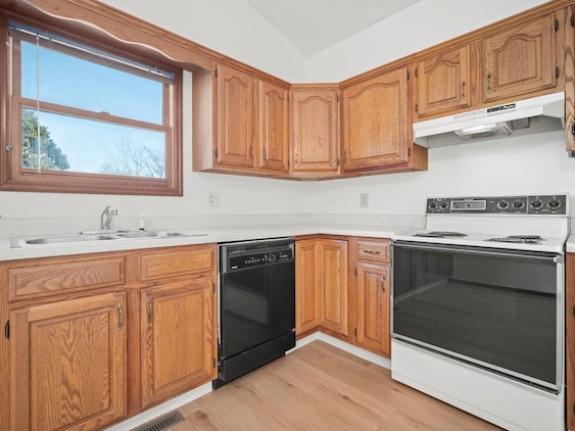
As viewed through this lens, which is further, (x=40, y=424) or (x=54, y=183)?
(x=54, y=183)

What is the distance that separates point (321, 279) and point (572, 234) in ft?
5.28

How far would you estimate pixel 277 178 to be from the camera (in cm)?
298

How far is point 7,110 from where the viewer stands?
1593mm

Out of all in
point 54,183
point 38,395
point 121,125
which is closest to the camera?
point 38,395

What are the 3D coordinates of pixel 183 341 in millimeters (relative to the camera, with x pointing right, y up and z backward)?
(-590, -711, -1658)

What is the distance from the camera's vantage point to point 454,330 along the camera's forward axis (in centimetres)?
174

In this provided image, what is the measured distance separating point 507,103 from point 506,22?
0.50 metres

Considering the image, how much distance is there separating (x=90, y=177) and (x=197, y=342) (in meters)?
1.25

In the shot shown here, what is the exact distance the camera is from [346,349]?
241 cm

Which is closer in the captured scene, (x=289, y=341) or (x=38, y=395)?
(x=38, y=395)

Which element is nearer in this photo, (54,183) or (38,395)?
(38,395)

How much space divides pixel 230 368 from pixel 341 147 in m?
1.99

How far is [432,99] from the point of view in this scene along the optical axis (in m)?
2.17

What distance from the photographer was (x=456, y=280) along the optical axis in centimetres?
172

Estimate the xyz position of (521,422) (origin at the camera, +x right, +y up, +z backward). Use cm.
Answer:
(114, -102, -151)

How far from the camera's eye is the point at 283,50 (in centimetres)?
305

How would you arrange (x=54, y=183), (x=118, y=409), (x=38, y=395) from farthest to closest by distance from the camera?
(x=54, y=183), (x=118, y=409), (x=38, y=395)

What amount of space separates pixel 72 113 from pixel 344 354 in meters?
2.55

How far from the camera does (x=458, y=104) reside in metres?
2.05

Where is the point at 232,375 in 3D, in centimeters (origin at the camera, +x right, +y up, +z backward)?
(-35, -101, -187)

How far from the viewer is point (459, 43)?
2053 millimetres

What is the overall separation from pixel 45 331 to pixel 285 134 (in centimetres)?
219
